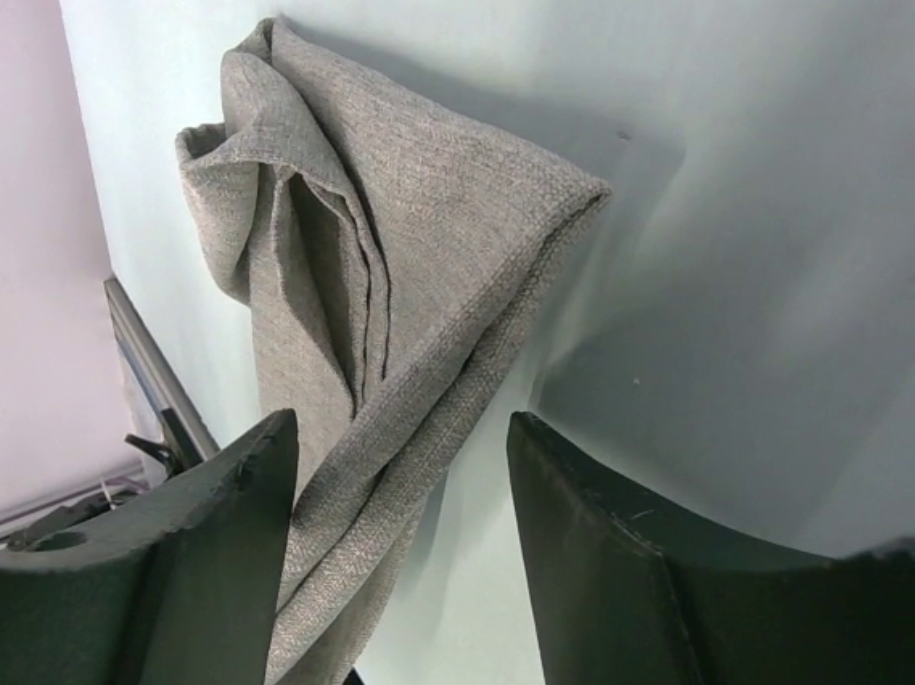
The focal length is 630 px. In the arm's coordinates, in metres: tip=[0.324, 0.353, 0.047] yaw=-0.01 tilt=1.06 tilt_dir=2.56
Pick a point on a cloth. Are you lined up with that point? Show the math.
Cloth: at (391, 233)
Going straight down, the gripper lands at: (397, 408)
Gap right in the picture ≈ -0.022 m
Gap up in the picture ≈ 0.037 m
Picture right, in the arm's axes = (cos(yaw), sin(yaw)) = (cos(-0.01), sin(-0.01)) = (1.000, -0.010)
Picture up, in the arm's axes = (-sin(yaw), cos(yaw)) = (0.010, 1.000)
Move = gap right * picture right + gap up * picture up = -0.022 * (1.000, -0.010) + 0.037 * (0.010, 1.000) = (-0.022, 0.037) m
Target = tip + move = (0.324, 0.353) + (-0.022, 0.037) = (0.302, 0.390) m
Distance to move = sqrt((-0.022)^2 + 0.037^2) = 0.043 m
Lined up (within 0.02 m)? 0.043 >= 0.02, so no
